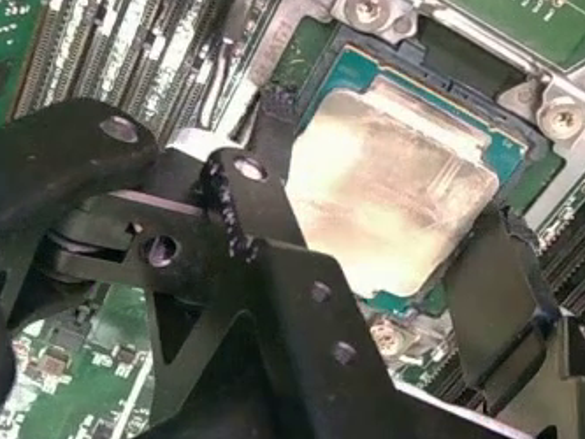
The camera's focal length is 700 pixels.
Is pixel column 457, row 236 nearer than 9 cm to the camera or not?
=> no
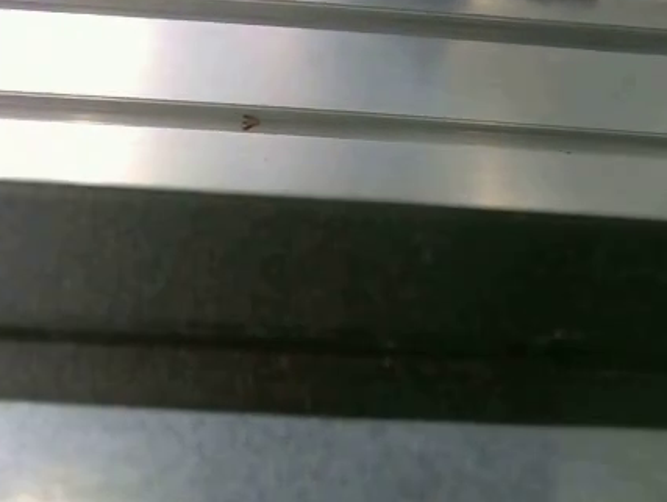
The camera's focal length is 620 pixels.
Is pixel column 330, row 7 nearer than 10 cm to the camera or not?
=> no
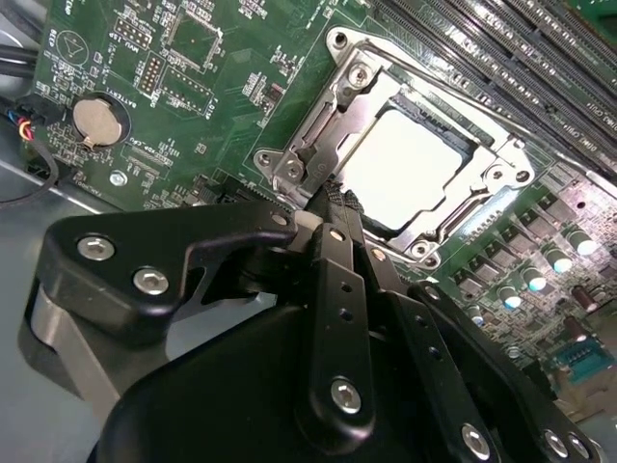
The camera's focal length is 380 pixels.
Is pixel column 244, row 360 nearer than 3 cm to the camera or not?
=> no
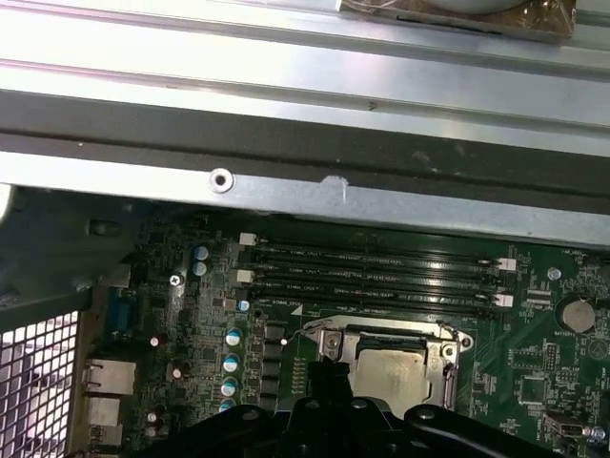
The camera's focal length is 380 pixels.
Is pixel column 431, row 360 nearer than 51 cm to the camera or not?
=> yes
